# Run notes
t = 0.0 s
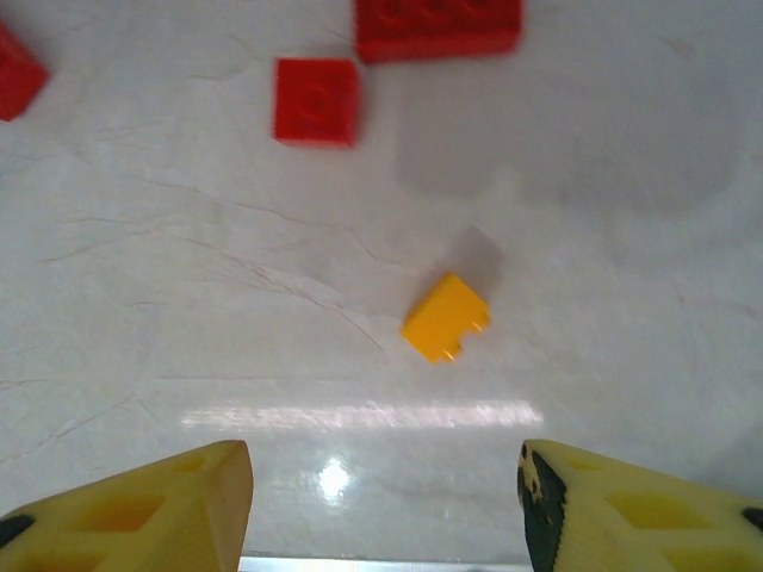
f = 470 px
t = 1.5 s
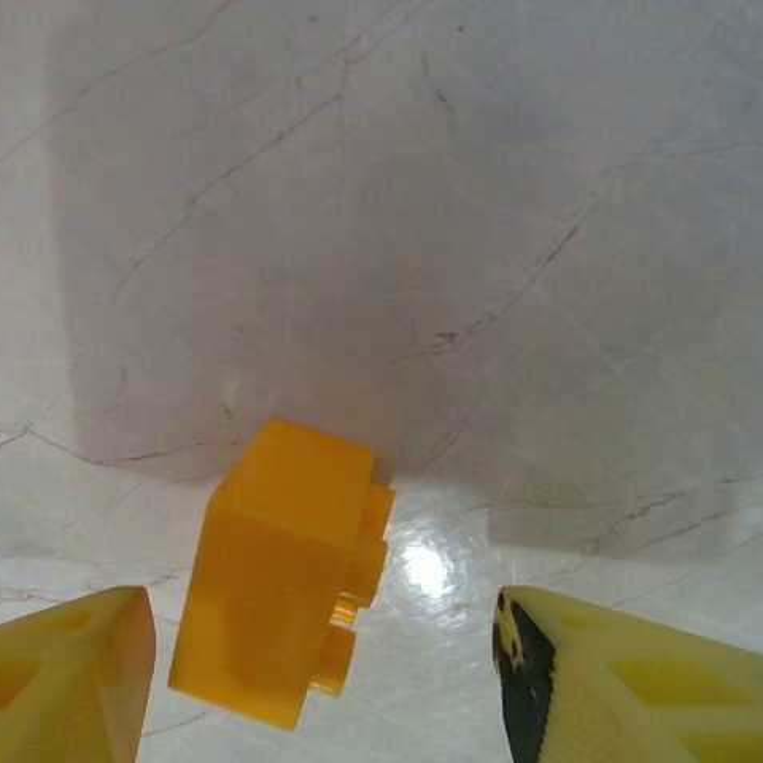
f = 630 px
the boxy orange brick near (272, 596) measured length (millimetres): 43
